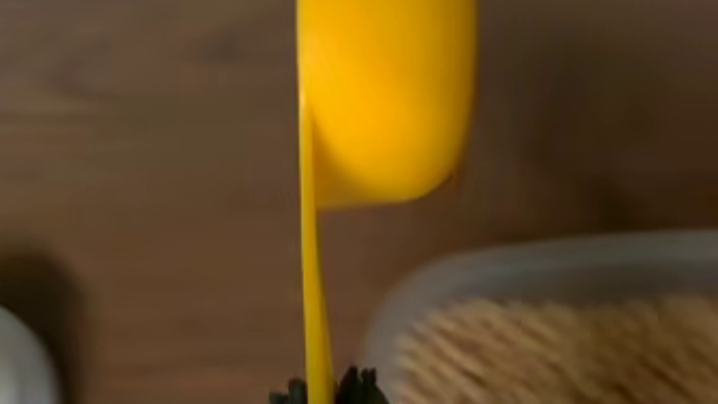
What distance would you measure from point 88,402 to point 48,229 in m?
0.106

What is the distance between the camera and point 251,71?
0.398 metres

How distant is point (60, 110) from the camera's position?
414mm

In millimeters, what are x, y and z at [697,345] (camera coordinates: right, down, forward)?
(110, 47, 234)

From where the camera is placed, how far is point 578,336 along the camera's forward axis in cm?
23.6

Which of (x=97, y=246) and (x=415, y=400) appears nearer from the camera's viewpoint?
(x=415, y=400)

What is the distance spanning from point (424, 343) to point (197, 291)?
142mm

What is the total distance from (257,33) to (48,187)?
0.497 ft

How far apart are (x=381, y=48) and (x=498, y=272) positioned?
0.134 metres

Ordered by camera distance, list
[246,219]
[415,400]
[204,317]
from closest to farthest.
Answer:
[415,400] < [204,317] < [246,219]

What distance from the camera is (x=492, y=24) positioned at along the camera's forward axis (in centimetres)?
38.1

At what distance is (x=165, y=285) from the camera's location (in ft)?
1.111

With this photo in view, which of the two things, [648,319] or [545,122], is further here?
[545,122]

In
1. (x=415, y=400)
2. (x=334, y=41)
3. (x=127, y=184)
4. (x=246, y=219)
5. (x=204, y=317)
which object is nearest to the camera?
(x=334, y=41)

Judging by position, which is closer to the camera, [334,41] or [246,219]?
[334,41]

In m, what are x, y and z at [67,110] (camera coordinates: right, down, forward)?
(-0.179, -0.056, 0.413)

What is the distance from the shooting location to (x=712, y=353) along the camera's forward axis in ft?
0.763

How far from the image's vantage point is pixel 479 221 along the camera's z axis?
0.325m

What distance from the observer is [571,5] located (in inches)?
14.84

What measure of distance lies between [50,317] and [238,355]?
4.19 inches

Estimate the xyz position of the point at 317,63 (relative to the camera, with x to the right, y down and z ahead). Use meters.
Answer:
(-0.007, -0.023, 0.113)

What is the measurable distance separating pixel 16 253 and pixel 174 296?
0.104 m

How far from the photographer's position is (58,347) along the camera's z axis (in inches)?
13.11
